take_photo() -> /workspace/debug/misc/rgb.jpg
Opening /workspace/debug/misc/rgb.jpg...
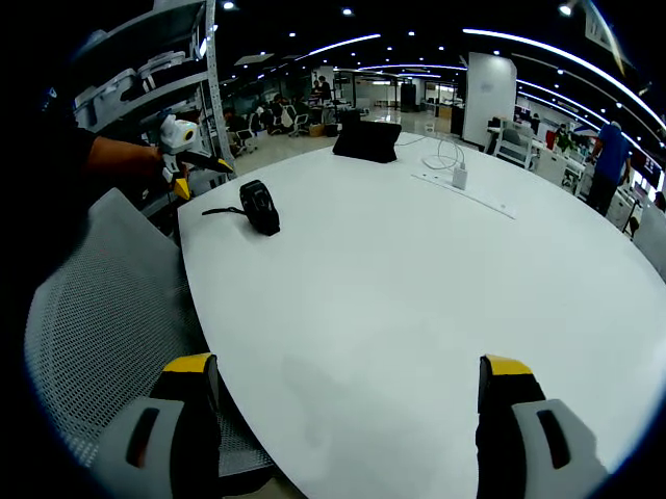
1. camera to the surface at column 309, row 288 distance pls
28.2 cm
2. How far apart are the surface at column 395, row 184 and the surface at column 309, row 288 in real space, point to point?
36.1 cm
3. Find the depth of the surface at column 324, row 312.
25.4 cm
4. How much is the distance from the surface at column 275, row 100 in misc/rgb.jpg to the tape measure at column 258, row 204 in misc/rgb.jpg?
580.9 cm
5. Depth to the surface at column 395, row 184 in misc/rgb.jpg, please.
51.2 cm
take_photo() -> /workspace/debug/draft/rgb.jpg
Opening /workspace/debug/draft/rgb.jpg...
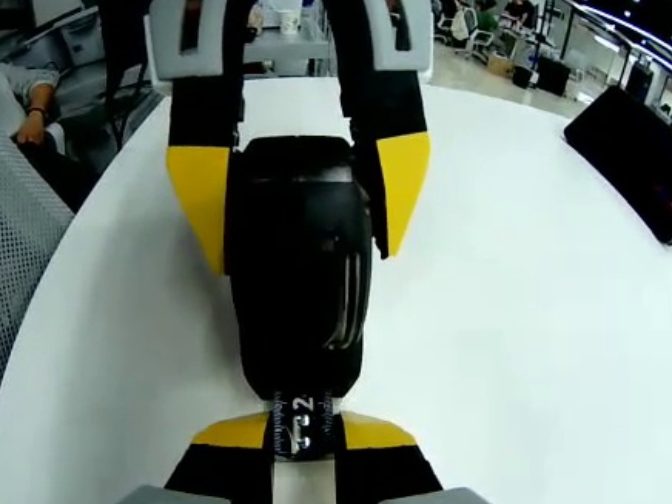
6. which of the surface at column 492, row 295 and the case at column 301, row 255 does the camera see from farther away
The surface at column 492, row 295
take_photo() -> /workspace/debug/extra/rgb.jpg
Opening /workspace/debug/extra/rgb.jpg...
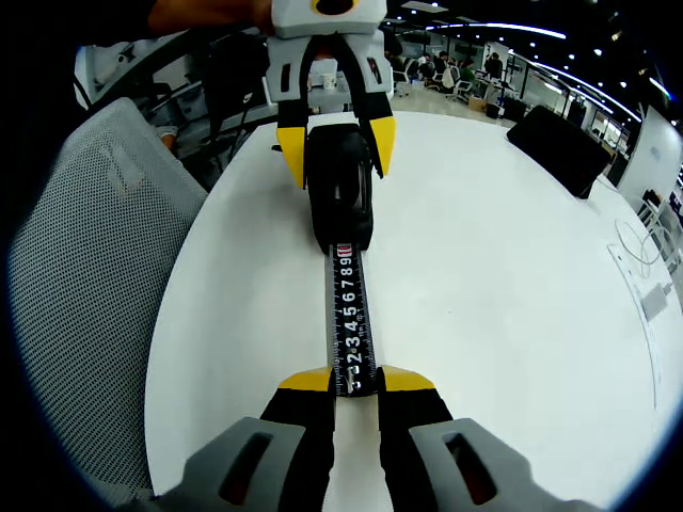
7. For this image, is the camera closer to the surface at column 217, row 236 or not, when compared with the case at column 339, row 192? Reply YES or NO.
NO
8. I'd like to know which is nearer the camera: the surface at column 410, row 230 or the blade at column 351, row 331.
The blade at column 351, row 331
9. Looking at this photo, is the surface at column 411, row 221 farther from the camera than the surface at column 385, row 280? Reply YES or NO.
YES
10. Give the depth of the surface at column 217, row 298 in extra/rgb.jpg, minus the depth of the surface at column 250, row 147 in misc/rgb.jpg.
-390.5 cm
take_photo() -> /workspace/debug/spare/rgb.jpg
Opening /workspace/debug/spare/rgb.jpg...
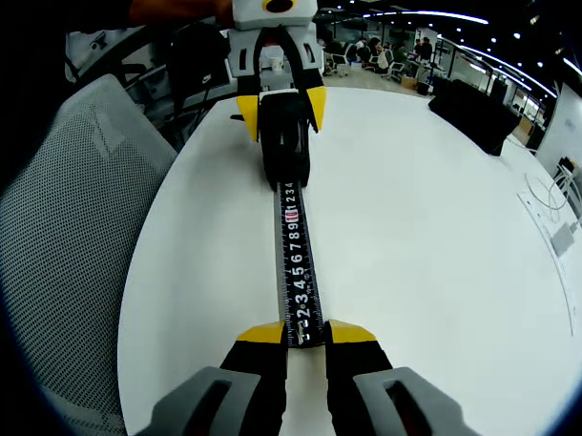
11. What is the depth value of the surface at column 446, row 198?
18.3 cm
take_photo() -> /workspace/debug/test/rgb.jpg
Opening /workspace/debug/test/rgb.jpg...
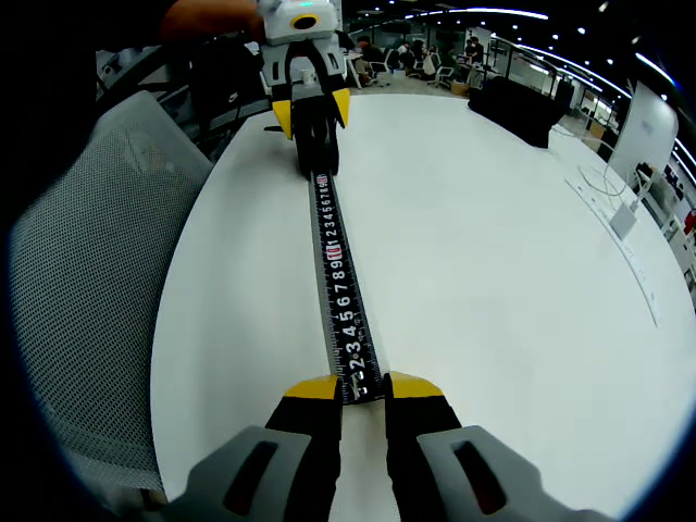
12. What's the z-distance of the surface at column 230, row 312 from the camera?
15.1 cm
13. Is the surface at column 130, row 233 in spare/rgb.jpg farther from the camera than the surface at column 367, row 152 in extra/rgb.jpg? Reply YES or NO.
YES
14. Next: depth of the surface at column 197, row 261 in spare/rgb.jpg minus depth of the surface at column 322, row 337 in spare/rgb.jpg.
5.1 cm
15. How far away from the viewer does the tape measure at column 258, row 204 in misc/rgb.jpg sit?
35.0 cm
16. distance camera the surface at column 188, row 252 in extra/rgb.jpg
18.6 cm
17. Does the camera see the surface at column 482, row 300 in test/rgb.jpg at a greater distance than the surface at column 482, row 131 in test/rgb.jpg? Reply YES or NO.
NO
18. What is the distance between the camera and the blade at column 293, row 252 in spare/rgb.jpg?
14.6 cm
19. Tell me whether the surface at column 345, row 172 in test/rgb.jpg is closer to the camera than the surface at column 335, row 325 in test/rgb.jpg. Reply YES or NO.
NO
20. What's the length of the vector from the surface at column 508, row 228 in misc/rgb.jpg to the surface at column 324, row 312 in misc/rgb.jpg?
39.9 cm
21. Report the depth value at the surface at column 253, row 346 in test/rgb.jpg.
13.7 cm
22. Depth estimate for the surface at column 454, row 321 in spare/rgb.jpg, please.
10.2 cm
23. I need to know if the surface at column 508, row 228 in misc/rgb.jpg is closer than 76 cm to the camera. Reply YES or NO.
YES
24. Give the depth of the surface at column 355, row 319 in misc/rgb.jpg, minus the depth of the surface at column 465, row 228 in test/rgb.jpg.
5.5 cm
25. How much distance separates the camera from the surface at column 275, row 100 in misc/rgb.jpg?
441.2 cm
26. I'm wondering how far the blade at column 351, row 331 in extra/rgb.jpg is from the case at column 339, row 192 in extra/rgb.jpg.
8.7 cm
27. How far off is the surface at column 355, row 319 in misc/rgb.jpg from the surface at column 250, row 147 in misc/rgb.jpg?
493.1 cm
